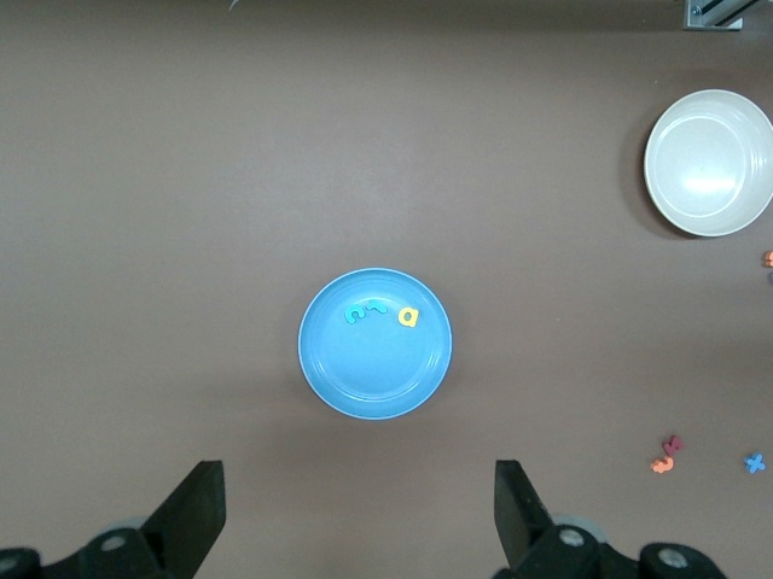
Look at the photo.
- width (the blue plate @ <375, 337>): 19.7 cm
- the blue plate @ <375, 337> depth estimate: 62.1 cm
